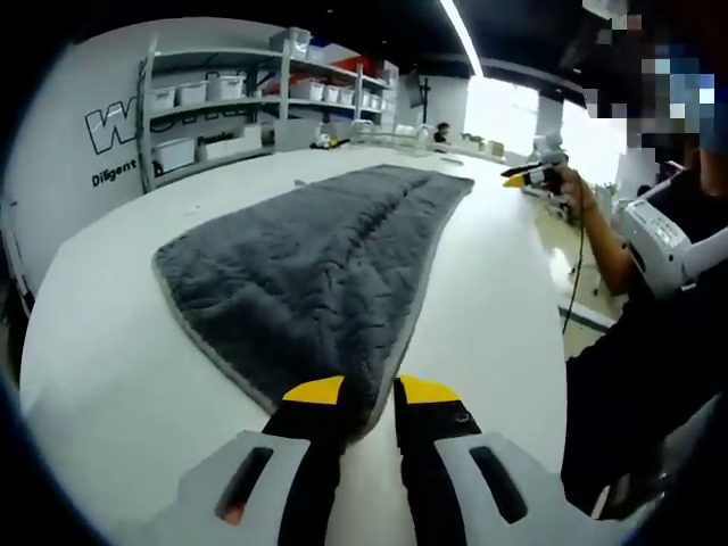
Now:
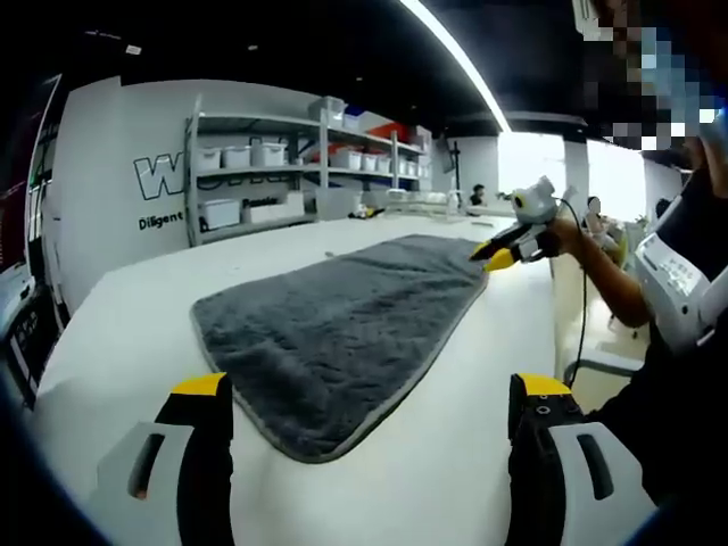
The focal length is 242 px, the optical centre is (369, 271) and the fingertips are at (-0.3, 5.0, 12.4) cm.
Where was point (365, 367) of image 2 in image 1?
[360, 306]
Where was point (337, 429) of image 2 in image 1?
[361, 391]
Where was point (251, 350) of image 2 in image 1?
[233, 303]
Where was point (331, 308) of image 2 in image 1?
[313, 241]
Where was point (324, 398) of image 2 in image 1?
[335, 353]
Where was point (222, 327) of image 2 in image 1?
[193, 277]
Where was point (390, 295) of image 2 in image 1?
[368, 223]
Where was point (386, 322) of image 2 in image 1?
[365, 252]
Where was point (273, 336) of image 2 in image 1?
[254, 279]
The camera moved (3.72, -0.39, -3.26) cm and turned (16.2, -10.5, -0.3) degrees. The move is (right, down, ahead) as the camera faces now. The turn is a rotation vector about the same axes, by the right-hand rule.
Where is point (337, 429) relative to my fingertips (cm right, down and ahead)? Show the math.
In image 1: (361, 391)
Lens distortion: too large to triangulate
Estimated depth ≈ 13.3 cm
Right of the camera ≈ -2.1 cm
Down from the camera ≈ 10.3 cm
Offset = (right, down, depth) − fingertips = (-2.1, 10.3, 13.3) − (-0.3, 5.0, 12.4) = (-1.8, 5.3, 0.9) cm
Between the fingers? no
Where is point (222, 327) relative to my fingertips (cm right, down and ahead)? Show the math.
In image 1: (193, 277)
Lens distortion: too large to triangulate
Estimated depth ≈ 24.8 cm
Right of the camera ≈ -17.7 cm
Down from the camera ≈ 6.8 cm
Offset = (right, down, depth) − fingertips = (-17.7, 6.8, 24.8) − (-0.3, 5.0, 12.4) = (-17.4, 1.8, 12.4) cm
Between the fingers? no
